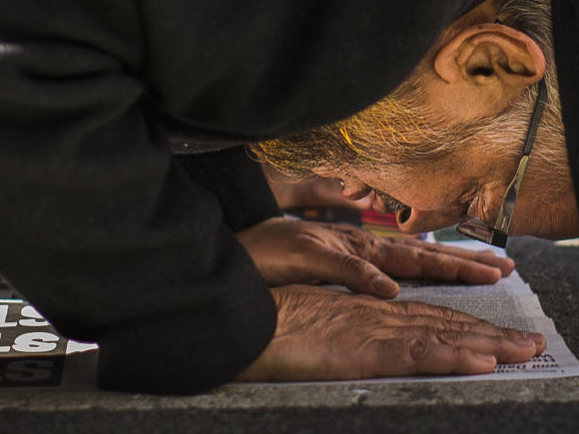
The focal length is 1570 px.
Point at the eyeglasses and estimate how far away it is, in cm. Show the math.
Location: (512, 192)
Endpoints: (482, 241), (544, 80)
Span in pixels = √((544 − 482)² + (241 − 80)²) = 173 px
Real span ≈ 12.0 cm
Depth = focal length × real span / span in pixels = 1570 × 12.0 / 173 = 108.9 cm
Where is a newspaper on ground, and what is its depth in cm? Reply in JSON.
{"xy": [34, 355], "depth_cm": 99.8}
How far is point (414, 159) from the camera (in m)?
1.096
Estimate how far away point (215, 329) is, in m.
0.913
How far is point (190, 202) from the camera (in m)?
0.907
